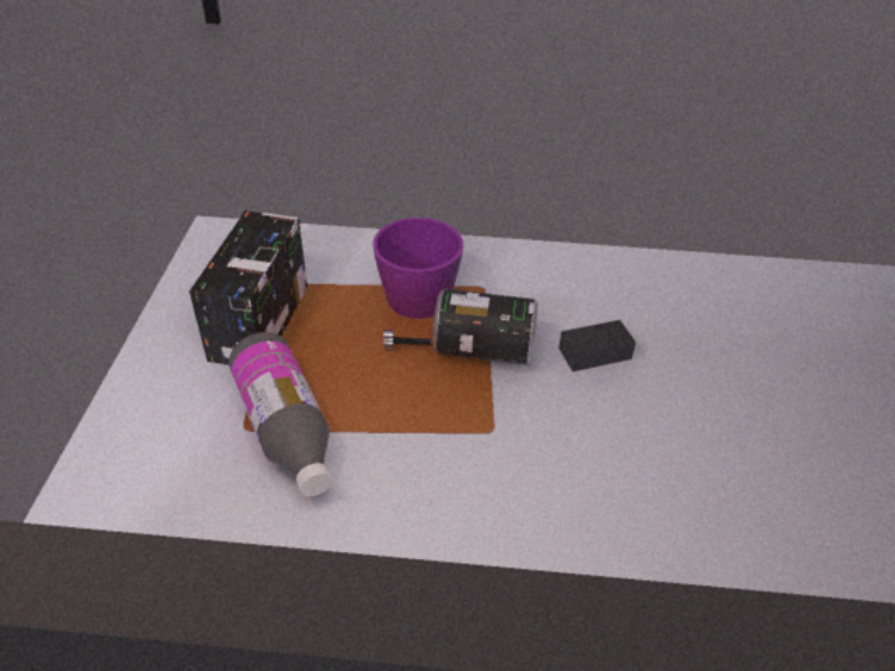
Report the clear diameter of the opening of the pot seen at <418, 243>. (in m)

0.097 metres

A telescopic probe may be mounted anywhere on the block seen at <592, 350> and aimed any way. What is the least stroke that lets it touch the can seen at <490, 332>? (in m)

0.030 metres

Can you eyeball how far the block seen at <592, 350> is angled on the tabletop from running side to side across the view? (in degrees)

17 degrees

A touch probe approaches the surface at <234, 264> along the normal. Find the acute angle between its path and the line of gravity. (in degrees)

0 degrees

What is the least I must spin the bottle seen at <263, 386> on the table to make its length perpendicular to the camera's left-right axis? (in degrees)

27 degrees

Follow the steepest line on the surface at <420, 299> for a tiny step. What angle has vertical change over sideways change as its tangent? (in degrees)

79 degrees

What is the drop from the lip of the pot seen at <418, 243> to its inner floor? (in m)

0.080 metres

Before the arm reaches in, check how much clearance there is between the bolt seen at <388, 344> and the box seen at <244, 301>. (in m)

0.119 metres

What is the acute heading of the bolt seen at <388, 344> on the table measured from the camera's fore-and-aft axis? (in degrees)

90 degrees

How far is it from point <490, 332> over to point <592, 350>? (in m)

0.120 metres

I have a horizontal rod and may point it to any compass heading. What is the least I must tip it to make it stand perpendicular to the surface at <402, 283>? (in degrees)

9 degrees

